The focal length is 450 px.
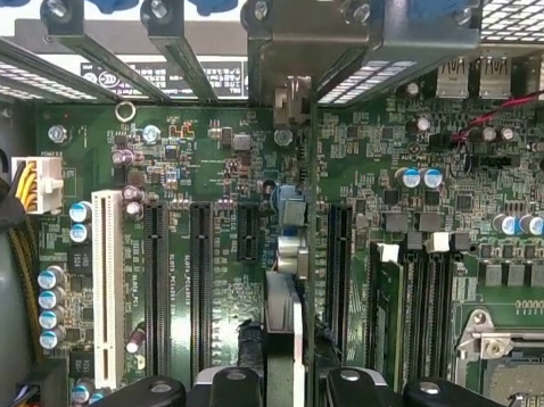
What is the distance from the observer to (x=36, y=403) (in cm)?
18.2

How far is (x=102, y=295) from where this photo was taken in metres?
0.192

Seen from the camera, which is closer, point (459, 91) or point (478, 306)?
point (459, 91)

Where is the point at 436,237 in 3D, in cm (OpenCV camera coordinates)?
(6.8, 1.4, 18.9)

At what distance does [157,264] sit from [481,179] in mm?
151

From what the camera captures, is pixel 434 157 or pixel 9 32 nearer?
pixel 9 32

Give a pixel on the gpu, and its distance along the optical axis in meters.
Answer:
[282, 338], 0.129 meters

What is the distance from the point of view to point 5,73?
124 mm

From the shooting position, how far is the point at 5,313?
18.4cm

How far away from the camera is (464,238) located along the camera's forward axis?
0.190 meters

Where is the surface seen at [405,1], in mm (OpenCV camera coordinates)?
(26, -40, 88)

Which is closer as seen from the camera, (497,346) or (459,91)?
(459,91)

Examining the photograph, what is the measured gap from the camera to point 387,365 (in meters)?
0.198

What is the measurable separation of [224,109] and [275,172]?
0.036m

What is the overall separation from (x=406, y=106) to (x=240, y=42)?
121 mm

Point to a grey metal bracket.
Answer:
[290, 43]

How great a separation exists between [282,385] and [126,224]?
106mm

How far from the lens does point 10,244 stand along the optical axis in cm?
18.8

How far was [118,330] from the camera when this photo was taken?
0.645 feet
